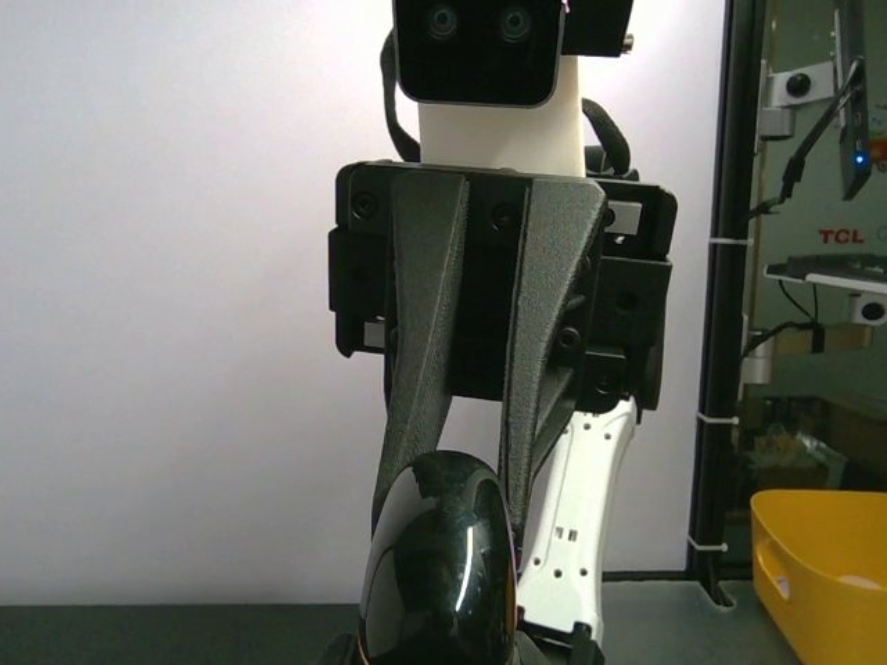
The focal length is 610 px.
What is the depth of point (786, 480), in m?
2.698
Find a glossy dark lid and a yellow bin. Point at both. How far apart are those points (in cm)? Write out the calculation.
Glossy dark lid: at (441, 571), depth ≈ 7.9 cm
Yellow bin: at (882, 567), depth ≈ 68.0 cm
Gap in the image plane ≈ 56.3 cm
Depth gap = 68.0 - 7.9 = 60.1 cm
Total distance = √(gap in the image plane² + depth gap²) = √(56.3² + 60.1²) = 82.4 cm
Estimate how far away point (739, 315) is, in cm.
66.3
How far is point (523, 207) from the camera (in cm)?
15.7
